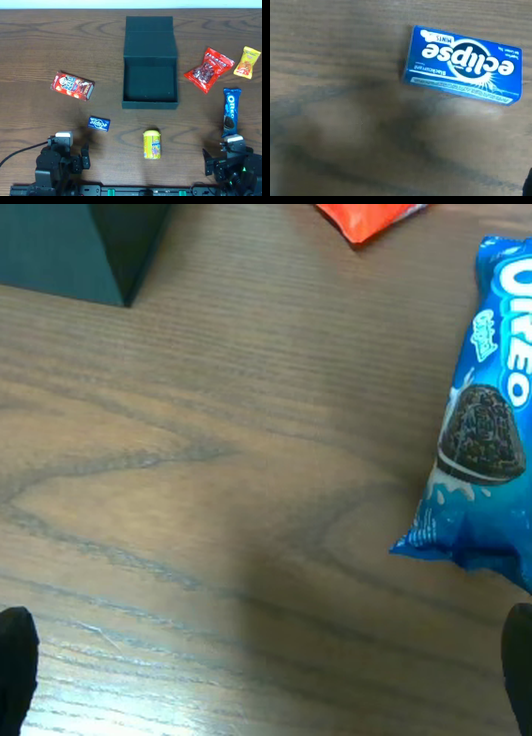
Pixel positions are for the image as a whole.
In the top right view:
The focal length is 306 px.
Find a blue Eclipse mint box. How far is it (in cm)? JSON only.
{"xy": [463, 66], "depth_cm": 19.8}
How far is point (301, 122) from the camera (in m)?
0.198
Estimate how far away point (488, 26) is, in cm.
23.9
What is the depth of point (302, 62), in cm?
21.4
